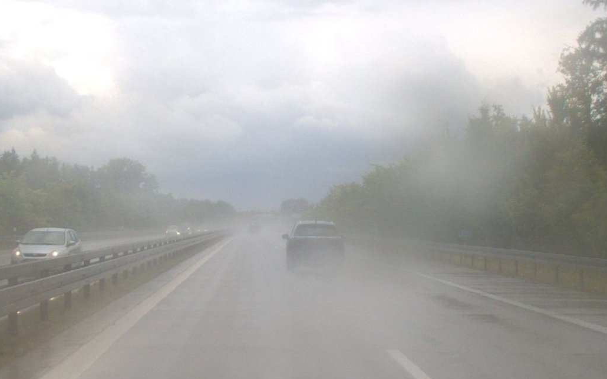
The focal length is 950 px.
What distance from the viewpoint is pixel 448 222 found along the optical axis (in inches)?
1651

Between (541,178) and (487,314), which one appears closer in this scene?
(541,178)

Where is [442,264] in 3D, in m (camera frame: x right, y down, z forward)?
(6.12, 3.15, 41.84)

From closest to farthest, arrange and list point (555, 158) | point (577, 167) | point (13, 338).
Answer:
point (13, 338)
point (577, 167)
point (555, 158)

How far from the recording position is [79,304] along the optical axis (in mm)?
17115

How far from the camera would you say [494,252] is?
41.6 meters

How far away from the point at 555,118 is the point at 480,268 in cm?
747

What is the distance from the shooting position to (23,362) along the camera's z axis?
10507 millimetres

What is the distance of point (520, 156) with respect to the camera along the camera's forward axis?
41.5 metres

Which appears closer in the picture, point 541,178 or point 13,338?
point 13,338

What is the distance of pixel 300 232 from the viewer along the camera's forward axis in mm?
26667

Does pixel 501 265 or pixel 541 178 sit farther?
pixel 501 265

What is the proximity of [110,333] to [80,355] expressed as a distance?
2.50 m

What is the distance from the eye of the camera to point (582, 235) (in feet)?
115

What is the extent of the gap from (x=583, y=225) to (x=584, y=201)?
1094mm

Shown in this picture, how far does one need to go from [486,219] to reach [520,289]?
3.22 metres

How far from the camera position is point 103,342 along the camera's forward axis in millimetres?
12052

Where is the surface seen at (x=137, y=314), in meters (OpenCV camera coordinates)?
(-2.76, 1.98, 15.68)

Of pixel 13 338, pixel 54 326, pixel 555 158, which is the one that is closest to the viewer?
pixel 13 338

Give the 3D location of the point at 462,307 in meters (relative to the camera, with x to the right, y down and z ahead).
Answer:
(6.92, 4.94, 41.64)

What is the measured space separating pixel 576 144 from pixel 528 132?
2.22 m

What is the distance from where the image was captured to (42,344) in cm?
1154

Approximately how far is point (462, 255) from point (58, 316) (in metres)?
28.6
